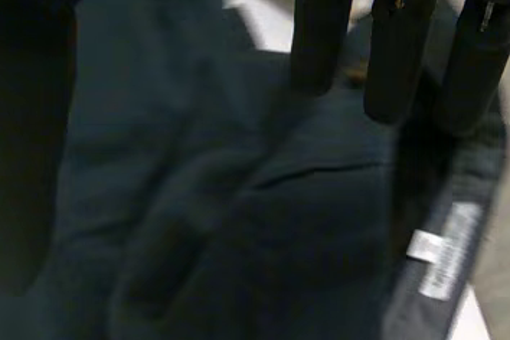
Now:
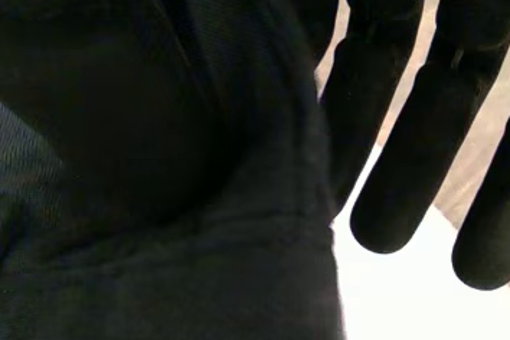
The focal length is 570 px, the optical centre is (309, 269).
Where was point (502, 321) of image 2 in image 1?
out of view
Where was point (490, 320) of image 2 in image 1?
out of view
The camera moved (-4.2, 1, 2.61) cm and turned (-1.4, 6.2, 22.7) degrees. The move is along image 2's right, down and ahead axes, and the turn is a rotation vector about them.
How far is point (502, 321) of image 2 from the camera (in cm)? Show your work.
In image 1: out of view, so can't triangulate
Depth ≈ 59.8 cm
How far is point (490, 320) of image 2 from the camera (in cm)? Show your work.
In image 1: out of view, so can't triangulate
Depth ≈ 59.0 cm
